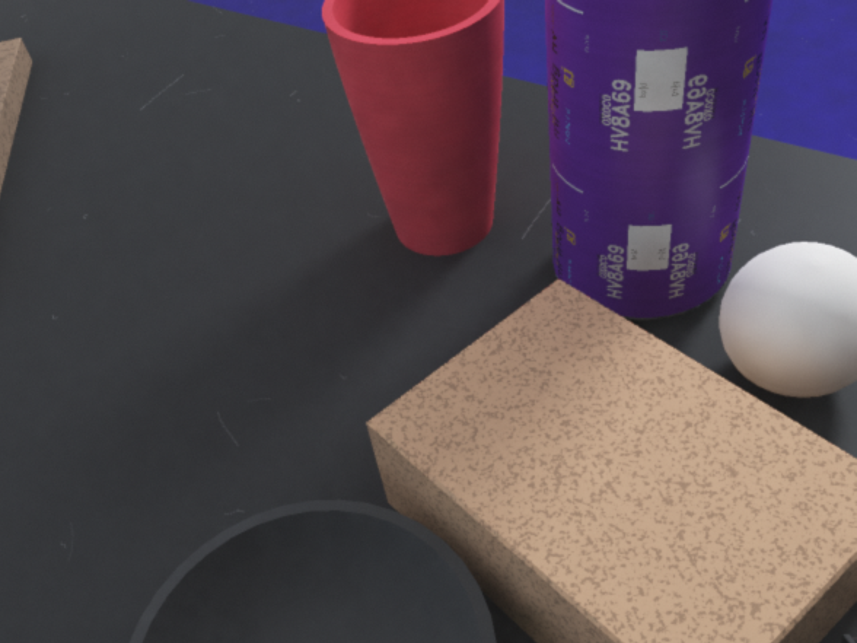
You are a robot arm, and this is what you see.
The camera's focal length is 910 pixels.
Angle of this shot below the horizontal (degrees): 45°
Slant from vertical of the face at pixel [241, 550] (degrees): 26°
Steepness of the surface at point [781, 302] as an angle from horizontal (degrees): 38°
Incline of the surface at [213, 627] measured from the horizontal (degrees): 47°
